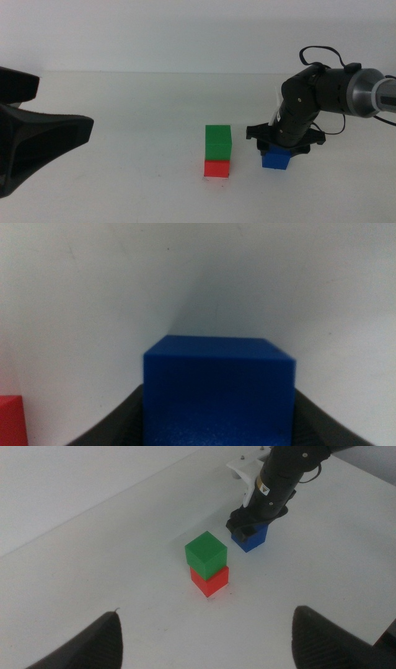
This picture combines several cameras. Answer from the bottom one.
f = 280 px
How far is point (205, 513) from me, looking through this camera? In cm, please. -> 62.7 centimetres
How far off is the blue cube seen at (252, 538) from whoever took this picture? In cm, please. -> 52.6 centimetres
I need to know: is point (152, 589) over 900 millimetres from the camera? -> nope
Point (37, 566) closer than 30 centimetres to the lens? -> nope
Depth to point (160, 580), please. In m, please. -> 0.536 metres
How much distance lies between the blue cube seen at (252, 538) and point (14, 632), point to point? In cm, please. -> 46.3 centimetres
